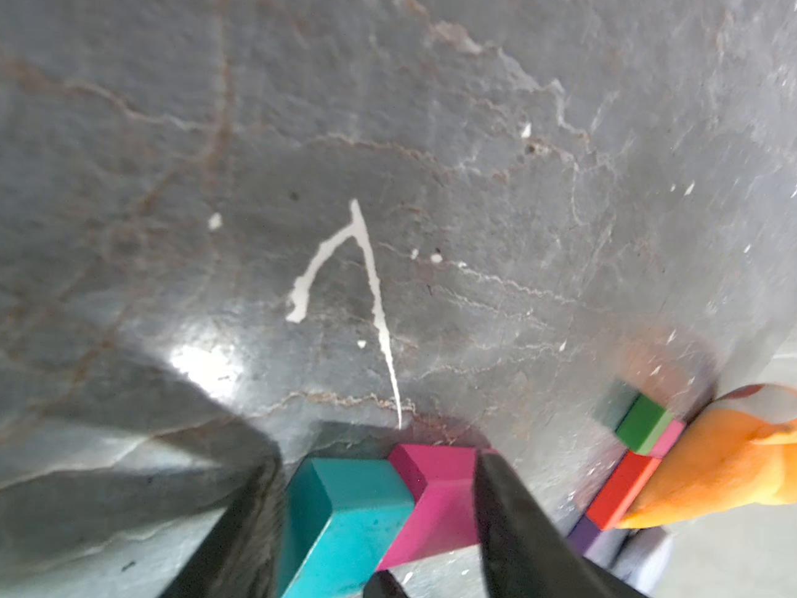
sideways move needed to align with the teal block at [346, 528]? 0.7 cm left.
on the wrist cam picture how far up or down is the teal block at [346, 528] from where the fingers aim 0.4 cm down.
